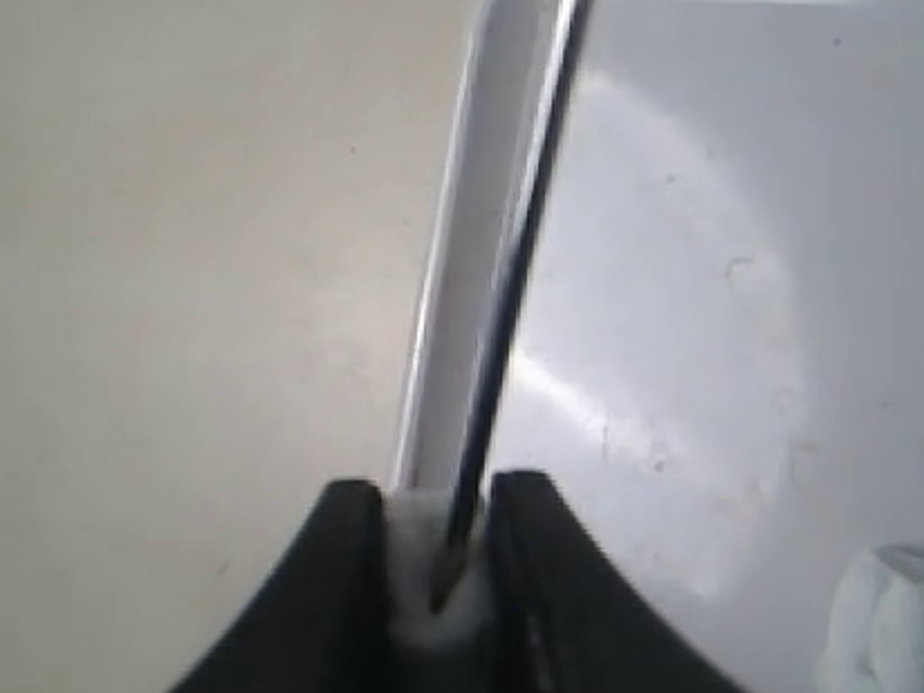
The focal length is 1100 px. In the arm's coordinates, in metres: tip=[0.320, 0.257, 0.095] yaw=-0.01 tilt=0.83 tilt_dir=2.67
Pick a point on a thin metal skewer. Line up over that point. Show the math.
Thin metal skewer: at (467, 507)
Where the gripper would land: (855, 448)
Gap right in the picture ≈ 0.009 m, ignoring height (the point only appears left of the landing spot because of the viewpoint)
Gap up in the picture ≈ 0.010 m, ignoring height (the point only appears below the landing spot because of the viewpoint)
Picture right, in the arm's axes = (cos(yaw), sin(yaw)) = (cos(-0.01), sin(-0.01)) = (1.000, -0.010)
Picture up, in the arm's axes = (-sin(yaw), cos(yaw)) = (0.010, 1.000)
Move = gap right · picture right + gap up · picture up = 0.009 · (1.000, -0.010) + 0.010 · (0.010, 1.000) = (0.009, 0.010) m
Goal = tip + move = (0.320, 0.257) + (0.009, 0.010) = (0.329, 0.267) m
Distance to move = √(0.009² + 0.010²) = 0.013 m
Lined up before the move (within 0.02 m)? 0.013 < 0.02, so yes
